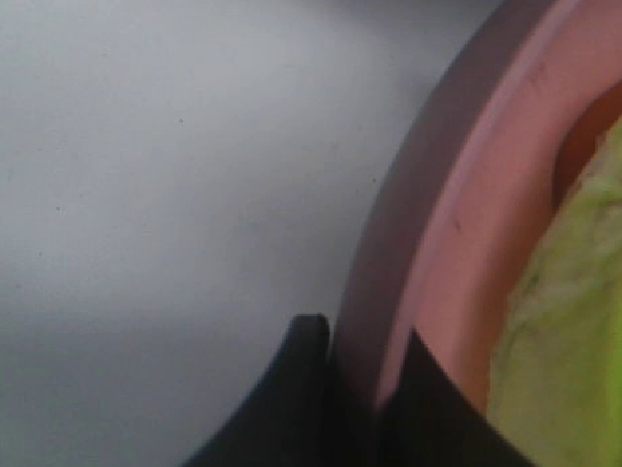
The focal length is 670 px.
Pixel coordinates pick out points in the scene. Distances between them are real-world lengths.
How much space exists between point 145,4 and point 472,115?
16.5cm

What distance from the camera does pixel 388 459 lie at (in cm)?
8.8

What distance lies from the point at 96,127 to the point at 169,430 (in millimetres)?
115

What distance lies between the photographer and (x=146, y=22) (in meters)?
0.223

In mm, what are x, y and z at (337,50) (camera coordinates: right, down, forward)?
(10, -72, 257)

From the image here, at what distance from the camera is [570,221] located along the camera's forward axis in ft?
0.415

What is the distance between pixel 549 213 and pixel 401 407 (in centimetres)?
6.4

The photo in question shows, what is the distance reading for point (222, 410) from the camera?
0.877ft

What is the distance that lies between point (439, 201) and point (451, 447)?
0.030m

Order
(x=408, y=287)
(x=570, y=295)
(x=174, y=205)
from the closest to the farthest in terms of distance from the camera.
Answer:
(x=408, y=287) → (x=570, y=295) → (x=174, y=205)

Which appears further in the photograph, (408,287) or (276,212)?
(276,212)

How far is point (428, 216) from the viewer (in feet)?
0.284

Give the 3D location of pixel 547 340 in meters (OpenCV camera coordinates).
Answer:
(0.045, 0.020, 0.128)

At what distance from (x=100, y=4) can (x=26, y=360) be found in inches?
4.67

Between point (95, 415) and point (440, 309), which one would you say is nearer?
point (440, 309)

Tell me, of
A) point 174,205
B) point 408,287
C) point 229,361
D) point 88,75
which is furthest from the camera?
point 229,361

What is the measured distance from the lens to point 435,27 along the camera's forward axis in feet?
0.903

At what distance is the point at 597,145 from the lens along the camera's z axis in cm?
12.5

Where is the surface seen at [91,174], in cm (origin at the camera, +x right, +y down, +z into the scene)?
(-7.3, -2.0, 22.6)

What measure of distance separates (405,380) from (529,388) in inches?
1.87

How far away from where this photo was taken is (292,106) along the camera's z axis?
0.253 m

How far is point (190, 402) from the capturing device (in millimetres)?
260

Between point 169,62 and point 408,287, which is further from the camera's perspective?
point 169,62
